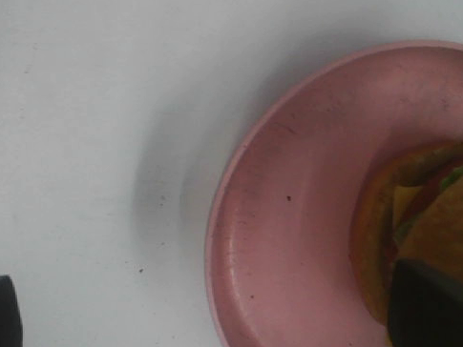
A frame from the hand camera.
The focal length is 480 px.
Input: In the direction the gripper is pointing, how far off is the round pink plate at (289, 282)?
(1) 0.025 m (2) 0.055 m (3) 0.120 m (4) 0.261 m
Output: 3
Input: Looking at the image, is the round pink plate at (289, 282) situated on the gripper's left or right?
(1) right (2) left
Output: 1
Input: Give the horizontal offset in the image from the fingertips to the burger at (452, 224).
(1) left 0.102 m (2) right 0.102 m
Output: 2
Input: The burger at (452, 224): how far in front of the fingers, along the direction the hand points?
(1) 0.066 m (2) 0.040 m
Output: 1
